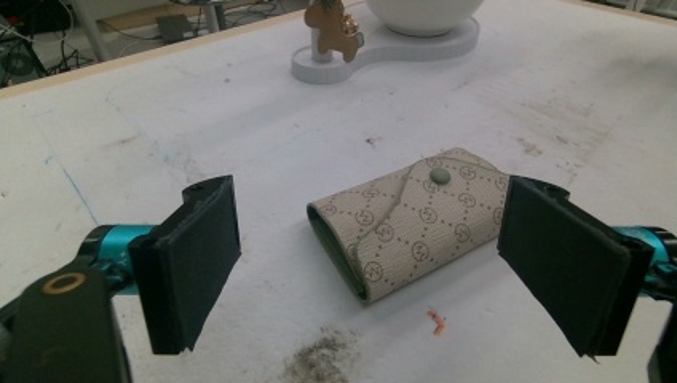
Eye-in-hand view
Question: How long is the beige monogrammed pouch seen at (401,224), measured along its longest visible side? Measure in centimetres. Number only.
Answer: 10.1

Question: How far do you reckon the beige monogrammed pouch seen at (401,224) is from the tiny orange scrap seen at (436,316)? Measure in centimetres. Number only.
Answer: 4.5

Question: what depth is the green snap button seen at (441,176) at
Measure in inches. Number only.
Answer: 7.0

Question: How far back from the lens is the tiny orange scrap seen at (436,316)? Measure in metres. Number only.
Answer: 0.158

